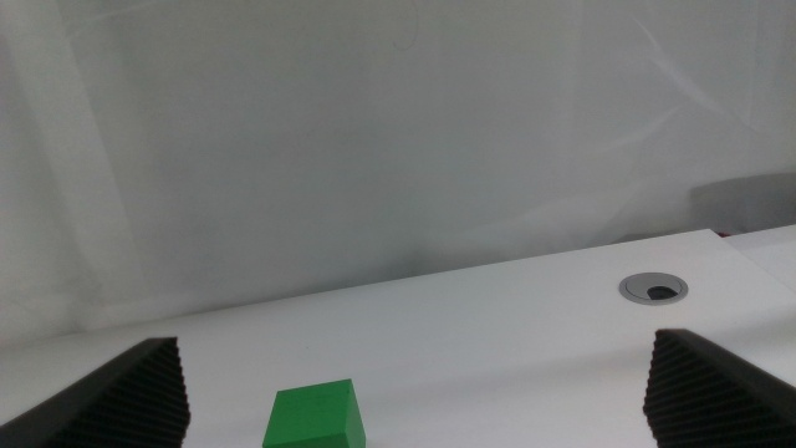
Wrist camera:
When listing objects in order starting from the image's right edge, does the green cube @ (316,421) come before or after the gripper?
(a) before
(b) after

b

If the camera moved only as far as the round grey grommet is away, would it still fall short of the green cube @ (316,421)?
(a) yes
(b) no

b

Which way should the camera pan to push the round grey grommet further from the centre of the view, left or right?
(a) left
(b) right

a

Treating the image as a 2D array with row 0 at the bottom, is the green cube @ (316,421) in a lower-numbered row than the round grey grommet?
(a) no
(b) yes

b

A pointer held at the green cube @ (316,421) should indicate the round grey grommet. Which way in the image does it aim horizontally, right or left?
(a) left
(b) right

b

If the gripper traveled in a straight line from the camera to each object, which trip would be shorter, the round grey grommet or the green cube @ (316,421)?
(a) the round grey grommet
(b) the green cube

b

